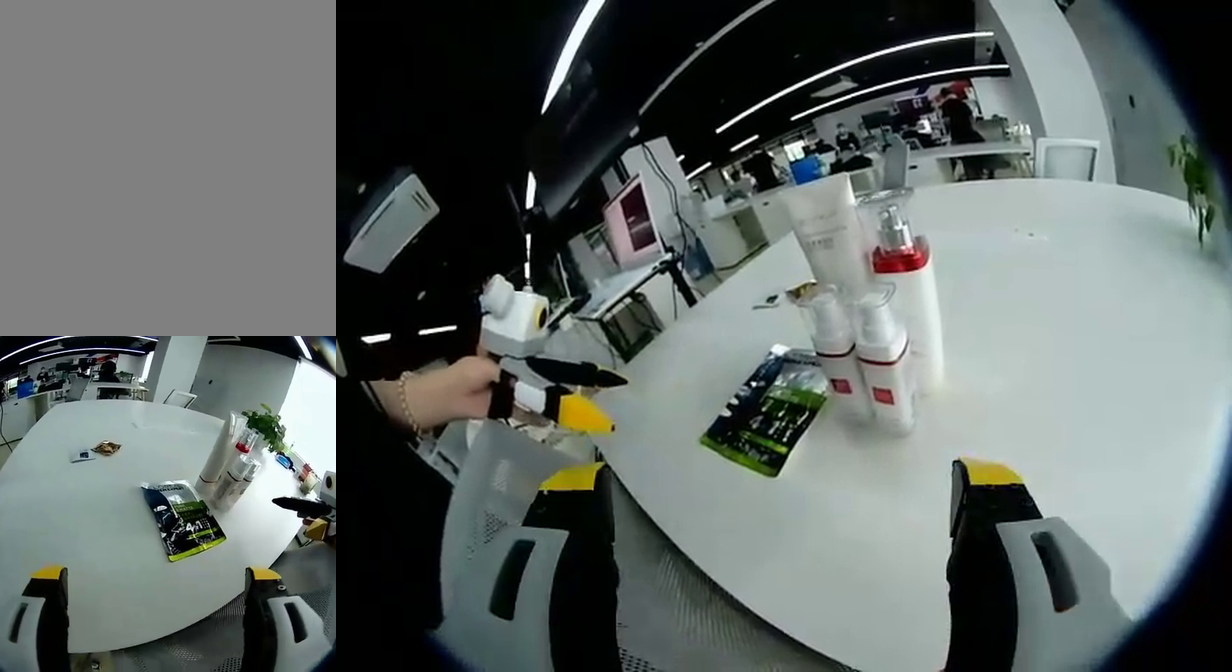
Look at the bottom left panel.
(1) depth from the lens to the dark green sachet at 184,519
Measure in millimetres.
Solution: About 256 millimetres.
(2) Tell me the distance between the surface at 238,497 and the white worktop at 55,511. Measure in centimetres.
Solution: About 35.6 centimetres.
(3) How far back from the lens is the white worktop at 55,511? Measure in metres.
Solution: About 0.193 metres.
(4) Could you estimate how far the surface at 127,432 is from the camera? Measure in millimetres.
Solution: About 442 millimetres.
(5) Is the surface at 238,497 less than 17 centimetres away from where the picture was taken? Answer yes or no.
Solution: No.
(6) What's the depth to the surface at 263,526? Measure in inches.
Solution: About 12.6 inches.
